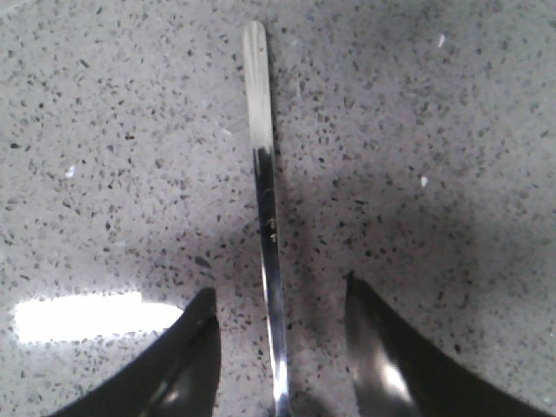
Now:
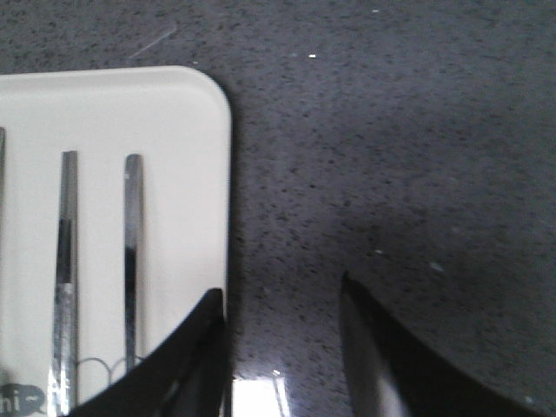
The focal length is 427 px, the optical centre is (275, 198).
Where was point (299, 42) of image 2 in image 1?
out of view
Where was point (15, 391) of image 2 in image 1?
out of view
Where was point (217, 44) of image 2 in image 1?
out of view
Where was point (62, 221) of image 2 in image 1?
out of view
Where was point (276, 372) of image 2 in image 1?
out of view
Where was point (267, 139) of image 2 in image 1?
out of view
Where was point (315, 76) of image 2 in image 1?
out of view
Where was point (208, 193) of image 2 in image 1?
out of view
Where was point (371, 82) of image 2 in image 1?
out of view
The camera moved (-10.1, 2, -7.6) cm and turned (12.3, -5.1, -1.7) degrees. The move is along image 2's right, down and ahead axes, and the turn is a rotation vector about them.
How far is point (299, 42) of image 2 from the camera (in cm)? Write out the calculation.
Match in image 1: out of view, so can't triangulate
Estimated depth: about 25.6 cm
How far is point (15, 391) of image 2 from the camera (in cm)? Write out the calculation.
Match in image 1: out of view, so can't triangulate
Estimated depth: about 22.8 cm
